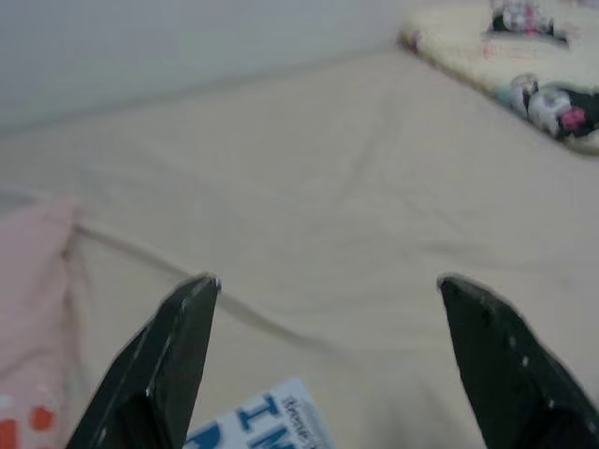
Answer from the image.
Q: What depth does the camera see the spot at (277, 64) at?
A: 37.6 inches from the camera.
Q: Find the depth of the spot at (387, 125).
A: I'd estimate 31.4 inches.
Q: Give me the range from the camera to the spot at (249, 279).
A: It's roughly 20.9 inches from the lens.
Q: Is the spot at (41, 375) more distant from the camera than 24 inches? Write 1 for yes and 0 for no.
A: 0
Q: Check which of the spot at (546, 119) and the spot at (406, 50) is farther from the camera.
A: The spot at (406, 50) is farther.
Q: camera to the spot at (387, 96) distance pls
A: 34.4 inches or so.
